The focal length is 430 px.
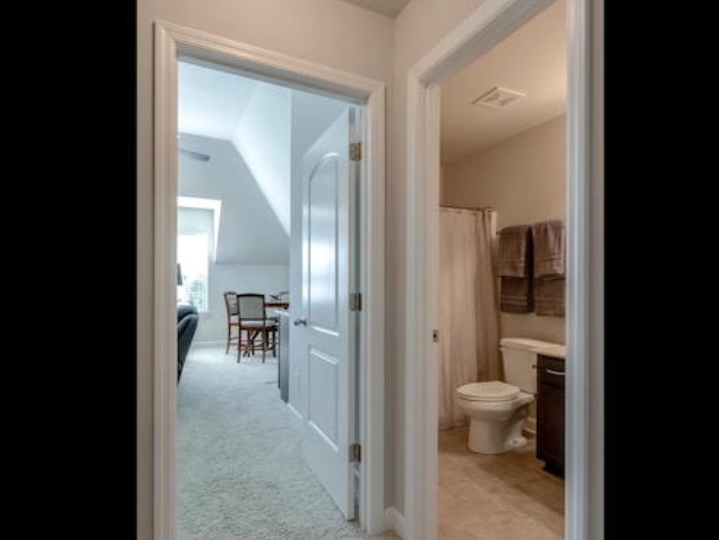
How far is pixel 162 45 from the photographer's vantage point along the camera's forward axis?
1.48 m

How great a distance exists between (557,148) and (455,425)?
212cm

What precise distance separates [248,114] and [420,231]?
3.61 m

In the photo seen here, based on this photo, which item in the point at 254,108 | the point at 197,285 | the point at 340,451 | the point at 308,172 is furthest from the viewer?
the point at 197,285

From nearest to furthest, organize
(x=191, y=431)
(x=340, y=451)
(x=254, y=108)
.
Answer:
1. (x=340, y=451)
2. (x=191, y=431)
3. (x=254, y=108)

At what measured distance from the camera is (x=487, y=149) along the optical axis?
3.64 m

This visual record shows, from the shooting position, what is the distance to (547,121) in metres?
3.07

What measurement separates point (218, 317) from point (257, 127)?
12.6 ft

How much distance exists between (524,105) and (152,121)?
231 centimetres

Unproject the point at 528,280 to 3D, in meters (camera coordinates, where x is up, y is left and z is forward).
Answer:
(-0.08, -1.23, 3.13)

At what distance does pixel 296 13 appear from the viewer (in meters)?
1.75

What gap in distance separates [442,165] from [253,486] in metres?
3.17

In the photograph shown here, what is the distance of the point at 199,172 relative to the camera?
6.21 meters

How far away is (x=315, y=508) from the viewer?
6.56ft

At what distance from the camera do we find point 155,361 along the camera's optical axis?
1.42 metres

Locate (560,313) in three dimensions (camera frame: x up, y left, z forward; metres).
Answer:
(-0.28, -1.33, 2.82)

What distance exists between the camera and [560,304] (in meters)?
2.83

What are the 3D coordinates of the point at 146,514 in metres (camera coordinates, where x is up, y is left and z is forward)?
(-0.79, 0.69, 1.40)

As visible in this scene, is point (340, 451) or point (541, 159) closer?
point (340, 451)

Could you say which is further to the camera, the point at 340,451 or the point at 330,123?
the point at 330,123

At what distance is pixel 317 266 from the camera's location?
7.63 feet

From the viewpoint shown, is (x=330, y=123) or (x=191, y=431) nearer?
(x=330, y=123)

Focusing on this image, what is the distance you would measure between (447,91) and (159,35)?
5.59 feet
